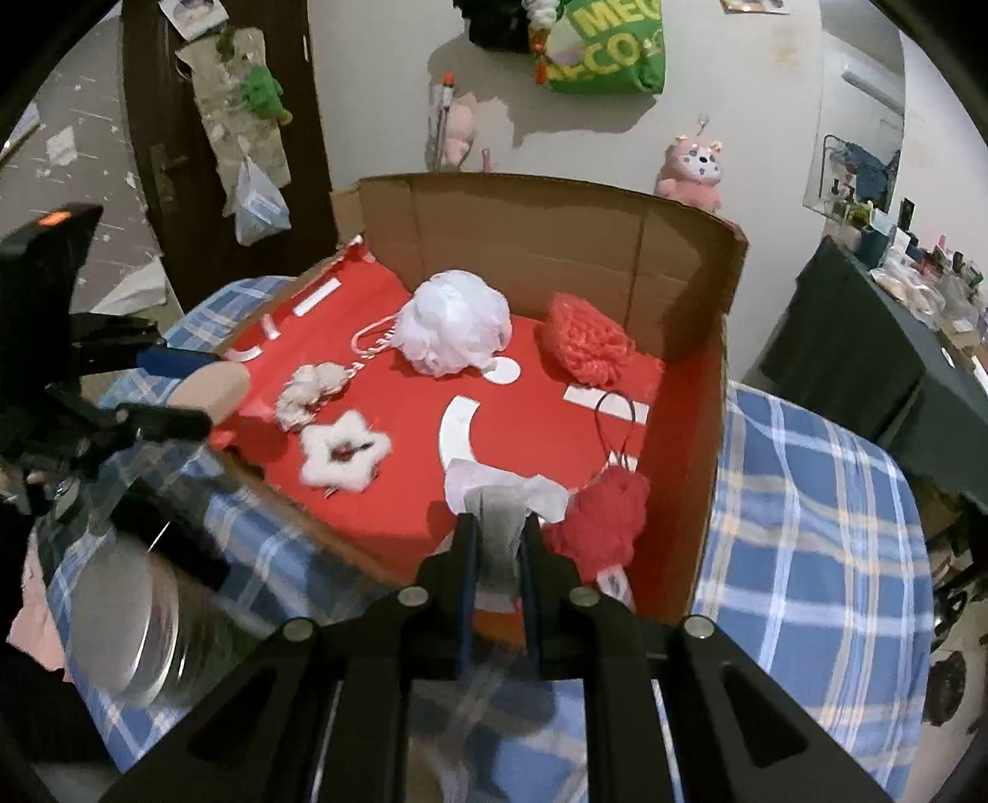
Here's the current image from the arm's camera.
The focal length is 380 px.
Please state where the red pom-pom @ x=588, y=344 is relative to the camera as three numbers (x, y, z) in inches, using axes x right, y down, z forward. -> [2.6, -2.4, 10.3]
